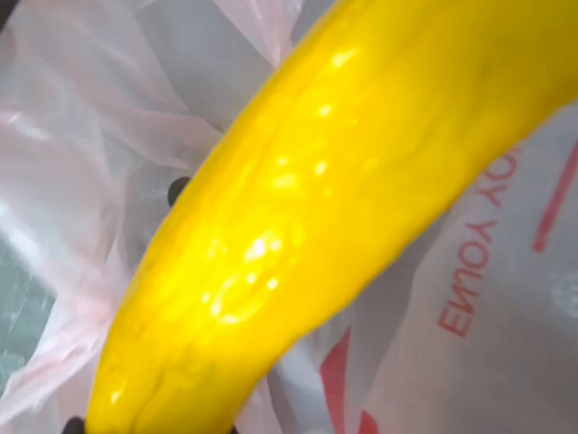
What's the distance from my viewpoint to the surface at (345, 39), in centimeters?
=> Roughly 5.7 cm from the viewpoint.
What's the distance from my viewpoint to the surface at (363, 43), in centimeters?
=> Roughly 5.6 cm from the viewpoint.
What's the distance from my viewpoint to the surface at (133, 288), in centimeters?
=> Roughly 6.8 cm from the viewpoint.
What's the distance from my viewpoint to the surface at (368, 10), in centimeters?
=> Roughly 5.7 cm from the viewpoint.
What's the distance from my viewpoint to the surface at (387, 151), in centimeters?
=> Roughly 5.9 cm from the viewpoint.
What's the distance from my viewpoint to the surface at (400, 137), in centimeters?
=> Roughly 5.9 cm from the viewpoint.
